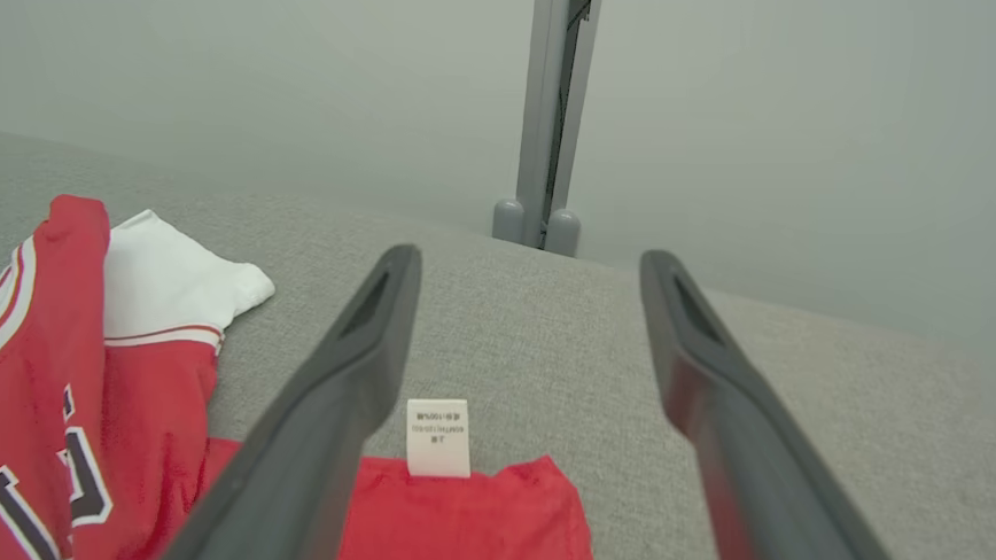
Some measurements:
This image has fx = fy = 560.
Measure the width of the tag from the image.
=> Around 2.5 cm
I'd like the distance from the camera to the tag.
=> Around 22.5 cm
